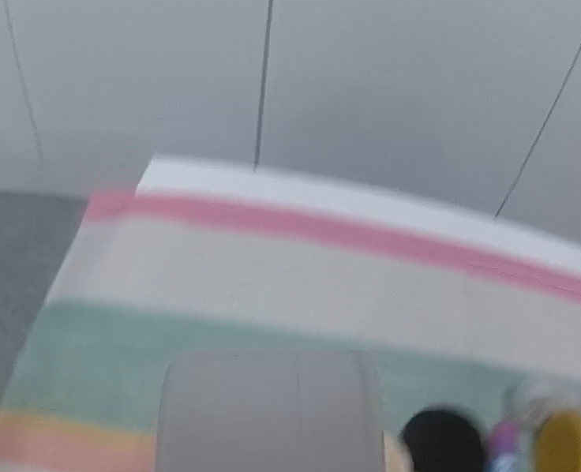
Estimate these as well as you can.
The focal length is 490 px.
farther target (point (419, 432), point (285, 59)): Point (285, 59).
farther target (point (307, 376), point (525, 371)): Point (525, 371).
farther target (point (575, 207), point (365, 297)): Point (575, 207).
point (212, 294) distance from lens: 32 cm.
